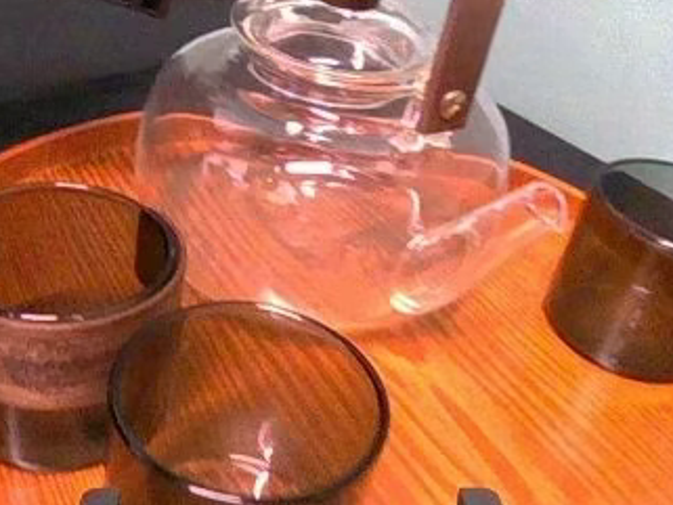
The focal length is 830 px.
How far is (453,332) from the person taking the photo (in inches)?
12.80

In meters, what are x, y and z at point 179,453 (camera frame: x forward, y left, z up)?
(0.240, 0.047, -0.060)

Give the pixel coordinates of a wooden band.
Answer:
(51, 319)

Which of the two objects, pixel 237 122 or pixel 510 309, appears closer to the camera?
pixel 237 122

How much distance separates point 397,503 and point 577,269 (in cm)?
12.4

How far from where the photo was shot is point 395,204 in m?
0.276

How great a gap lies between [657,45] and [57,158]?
12.63 inches

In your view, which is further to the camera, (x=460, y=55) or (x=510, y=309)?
(x=510, y=309)

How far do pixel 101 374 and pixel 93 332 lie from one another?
1.5 cm

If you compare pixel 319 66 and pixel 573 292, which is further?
pixel 573 292

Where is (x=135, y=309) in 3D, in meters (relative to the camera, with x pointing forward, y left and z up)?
(0.207, 0.051, -0.014)

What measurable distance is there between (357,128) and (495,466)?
0.389 ft

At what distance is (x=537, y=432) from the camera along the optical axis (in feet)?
0.941

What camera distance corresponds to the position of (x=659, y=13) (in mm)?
456

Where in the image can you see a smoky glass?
[246, 453]

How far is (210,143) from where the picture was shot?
283 millimetres

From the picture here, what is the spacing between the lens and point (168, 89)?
30.0cm

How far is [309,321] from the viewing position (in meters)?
0.219

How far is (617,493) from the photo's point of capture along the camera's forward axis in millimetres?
270
